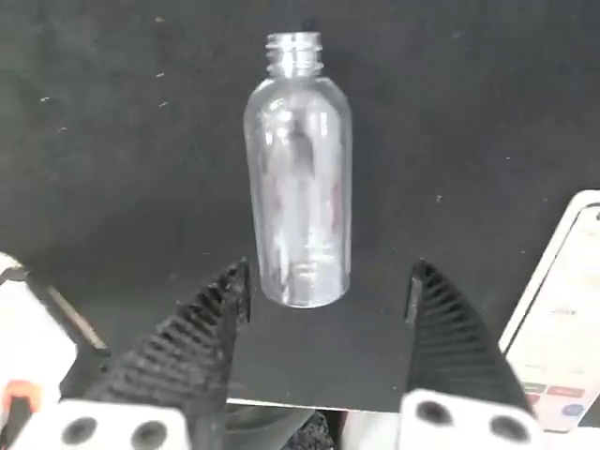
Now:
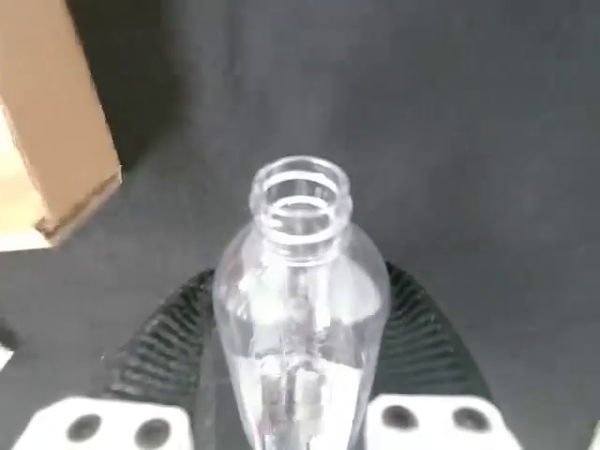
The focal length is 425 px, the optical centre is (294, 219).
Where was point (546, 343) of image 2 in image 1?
[489, 190]
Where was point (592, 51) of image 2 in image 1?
out of view
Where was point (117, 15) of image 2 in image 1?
out of view
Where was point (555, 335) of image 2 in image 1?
[499, 182]
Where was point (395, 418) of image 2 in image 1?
on the gripper
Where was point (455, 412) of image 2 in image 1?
on the gripper
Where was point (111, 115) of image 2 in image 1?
out of view
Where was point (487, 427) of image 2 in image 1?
on the gripper
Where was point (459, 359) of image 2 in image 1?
on the gripper
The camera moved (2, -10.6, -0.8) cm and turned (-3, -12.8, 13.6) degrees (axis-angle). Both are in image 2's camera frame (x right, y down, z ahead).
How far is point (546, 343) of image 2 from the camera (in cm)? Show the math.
In image 1: (489, 190)
Lens distortion: small
Without the rotation = (489, 190) rotated by (3, 12.8, -13.6) degrees = (603, 98)
Parallax in y = 98 − 343 = -245 px
Pixels from centre = 98 − 219 = -121 px
Depth = (focal length × move down − pixels from centre × move ahead) ÷ parallax = (425 × (-10.6) − (-121) × (-0.8)) ÷ (-245) = (-4505 − 96.8) ÷ (-245) = -4601.8 ÷ (-245) = 18.8 cm
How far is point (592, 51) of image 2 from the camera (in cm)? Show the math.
In image 1: out of view, so can't triangulate
Depth by eye ≈ 13.0 cm
